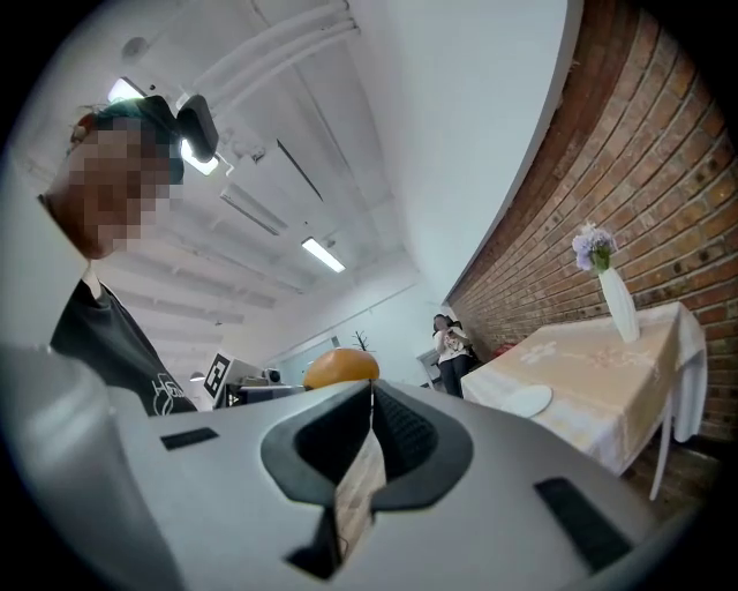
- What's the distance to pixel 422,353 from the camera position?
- around 335.1 cm
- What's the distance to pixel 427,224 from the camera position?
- around 195.6 cm
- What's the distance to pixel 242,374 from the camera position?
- around 18.7 cm
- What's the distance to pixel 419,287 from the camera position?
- around 392.3 cm
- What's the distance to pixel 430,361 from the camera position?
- around 326.5 cm
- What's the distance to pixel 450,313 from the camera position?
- around 356.5 cm
